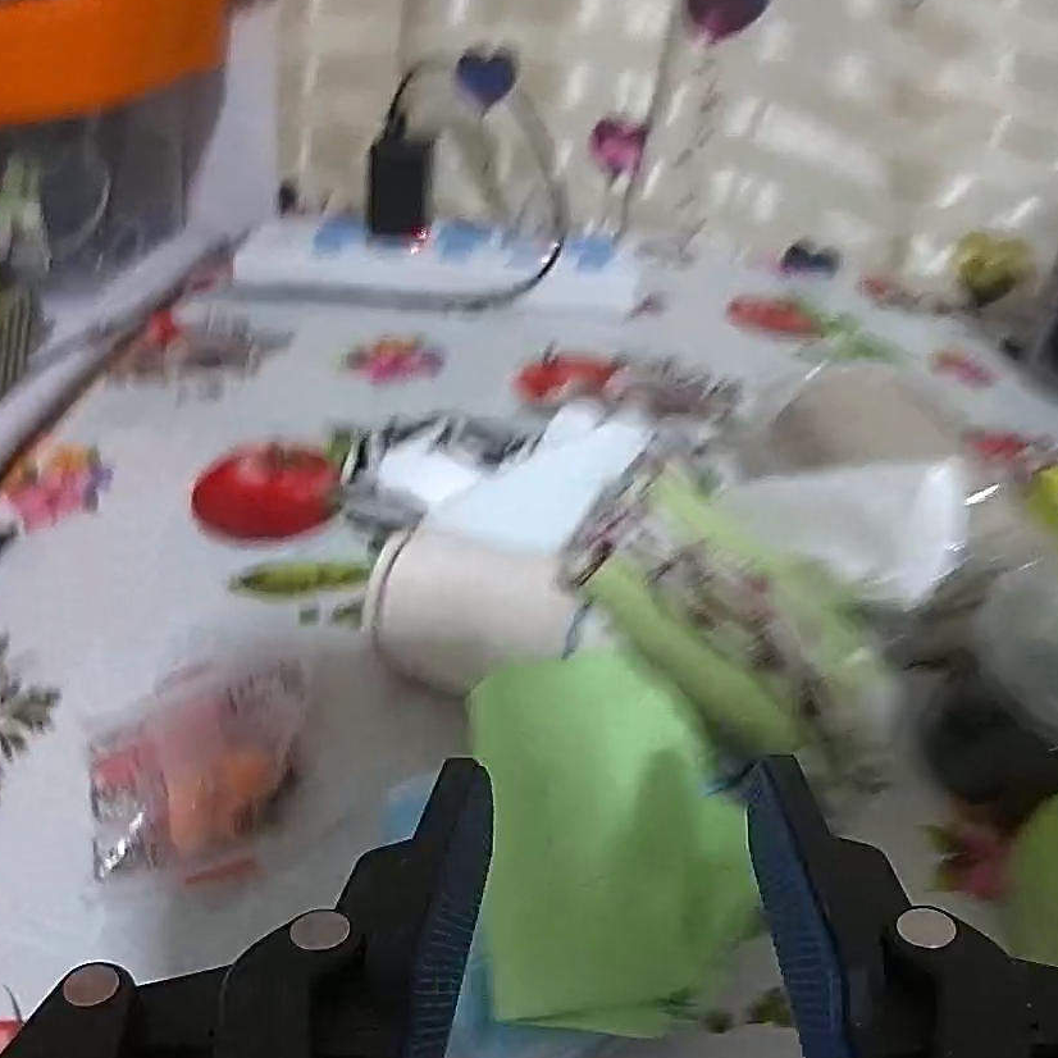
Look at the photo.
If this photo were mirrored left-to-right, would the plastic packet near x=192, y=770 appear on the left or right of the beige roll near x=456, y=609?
Right.
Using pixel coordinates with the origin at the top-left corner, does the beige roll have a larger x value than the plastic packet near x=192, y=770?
Yes.
